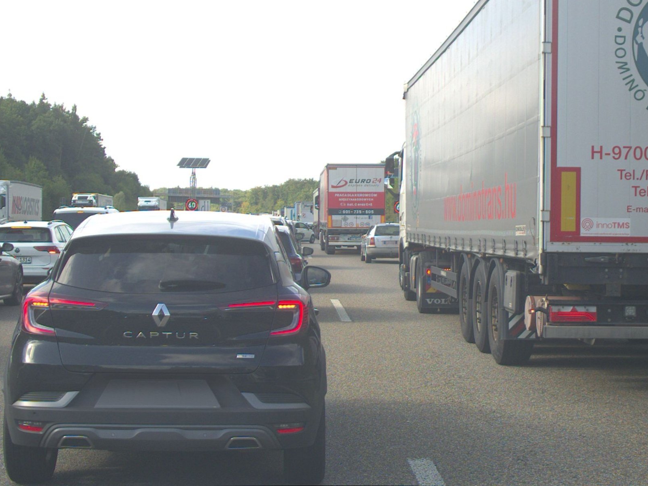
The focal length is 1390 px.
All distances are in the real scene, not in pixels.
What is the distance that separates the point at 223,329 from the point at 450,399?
4.92 metres

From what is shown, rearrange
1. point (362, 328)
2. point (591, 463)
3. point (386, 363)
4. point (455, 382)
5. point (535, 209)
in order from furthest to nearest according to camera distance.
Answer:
point (362, 328) → point (386, 363) → point (455, 382) → point (535, 209) → point (591, 463)

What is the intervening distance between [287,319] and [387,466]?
5.83 feet

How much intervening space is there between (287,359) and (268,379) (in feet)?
0.56

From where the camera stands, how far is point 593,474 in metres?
8.55

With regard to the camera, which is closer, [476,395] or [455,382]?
[476,395]

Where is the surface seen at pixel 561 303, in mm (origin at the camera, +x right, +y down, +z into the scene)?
(2121, 534, 12425)

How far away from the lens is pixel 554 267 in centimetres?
1137

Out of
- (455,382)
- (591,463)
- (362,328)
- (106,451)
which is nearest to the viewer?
(106,451)

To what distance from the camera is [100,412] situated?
280 inches

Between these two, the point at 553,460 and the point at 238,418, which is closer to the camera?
the point at 238,418

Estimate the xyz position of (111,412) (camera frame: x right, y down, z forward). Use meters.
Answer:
(-1.10, 0.87, 7.17)

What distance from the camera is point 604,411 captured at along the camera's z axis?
11.3 meters

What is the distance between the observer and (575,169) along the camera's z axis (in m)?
11.3

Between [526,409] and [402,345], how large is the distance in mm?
5289

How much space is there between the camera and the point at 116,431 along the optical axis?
710cm

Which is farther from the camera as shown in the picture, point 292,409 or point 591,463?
point 591,463

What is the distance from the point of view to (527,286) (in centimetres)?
1130

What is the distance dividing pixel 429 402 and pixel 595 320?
1.53 m

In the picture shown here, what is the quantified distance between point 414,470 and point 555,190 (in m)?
3.66

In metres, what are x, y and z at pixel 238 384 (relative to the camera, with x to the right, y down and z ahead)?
(-0.44, 0.72, 7.15)

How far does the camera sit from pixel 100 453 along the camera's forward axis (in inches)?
280

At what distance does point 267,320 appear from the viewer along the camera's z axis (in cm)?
728
